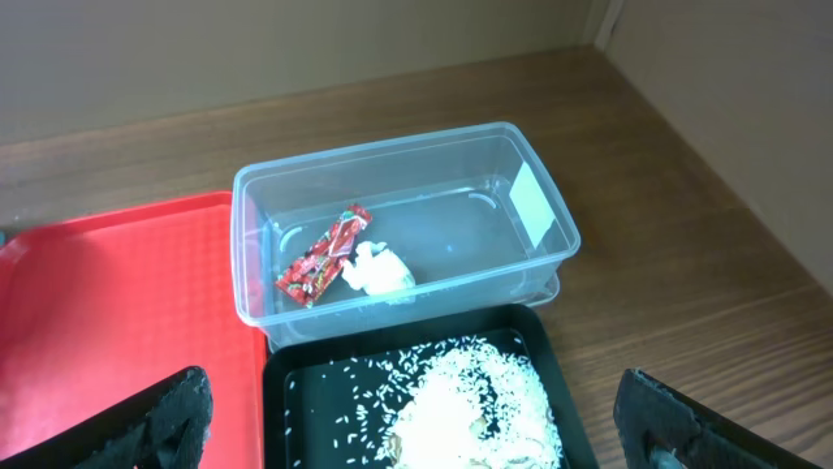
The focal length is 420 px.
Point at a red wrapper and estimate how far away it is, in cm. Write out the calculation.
Pixel: (310, 274)
Opposite edges: (291, 296), (366, 212)
Size in pixels = √((366 - 291)² + (296 - 212)²) = 113 px
Real size ≈ 13.0 cm
Depth = focal length × real size / size in pixels = 420 × 13.0 / 113 = 48.3 cm
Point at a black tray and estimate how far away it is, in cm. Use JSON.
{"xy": [305, 408], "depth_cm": 39.9}
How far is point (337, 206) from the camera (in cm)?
51.6
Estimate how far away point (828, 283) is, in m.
0.478
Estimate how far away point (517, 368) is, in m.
0.421
